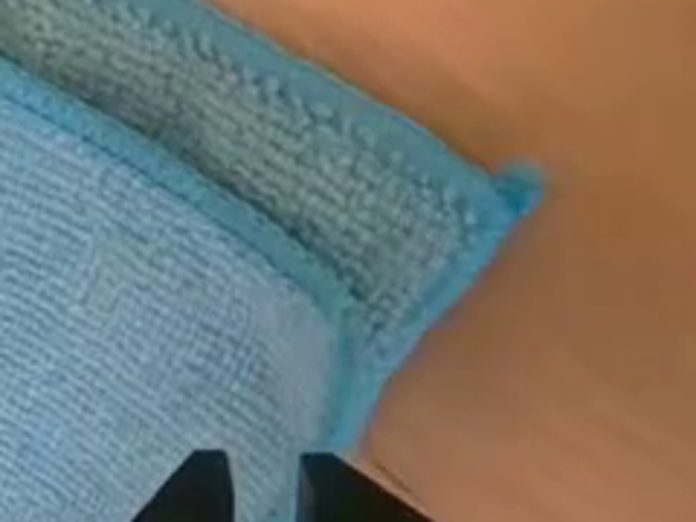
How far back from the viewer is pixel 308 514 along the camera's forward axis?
9.7 centimetres

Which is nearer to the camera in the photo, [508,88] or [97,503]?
[508,88]

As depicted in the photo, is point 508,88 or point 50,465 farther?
point 50,465

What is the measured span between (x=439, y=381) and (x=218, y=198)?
0.121 feet

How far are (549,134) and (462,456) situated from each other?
4.2 centimetres

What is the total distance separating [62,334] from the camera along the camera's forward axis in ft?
0.435

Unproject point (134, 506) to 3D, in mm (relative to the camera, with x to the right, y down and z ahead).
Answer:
(-33, 38, 138)

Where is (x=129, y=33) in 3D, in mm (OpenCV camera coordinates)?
(-29, -29, 121)

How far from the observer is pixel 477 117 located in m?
0.113

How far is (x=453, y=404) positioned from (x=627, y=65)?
0.045 m

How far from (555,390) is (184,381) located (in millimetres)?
49

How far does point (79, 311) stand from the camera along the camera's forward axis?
131 millimetres

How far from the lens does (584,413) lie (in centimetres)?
11.9

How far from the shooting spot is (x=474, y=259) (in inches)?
4.57

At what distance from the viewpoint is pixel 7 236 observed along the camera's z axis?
5.16 inches

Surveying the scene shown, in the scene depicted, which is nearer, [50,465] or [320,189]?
[320,189]

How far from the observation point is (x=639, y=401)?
0.384ft

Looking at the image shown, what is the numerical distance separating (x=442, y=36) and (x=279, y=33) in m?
0.019

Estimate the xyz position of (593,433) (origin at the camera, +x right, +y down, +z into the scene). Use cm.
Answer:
(2.9, 2.1, 11.9)

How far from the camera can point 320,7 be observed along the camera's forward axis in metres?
0.115

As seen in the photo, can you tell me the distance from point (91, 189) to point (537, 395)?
6.4 centimetres
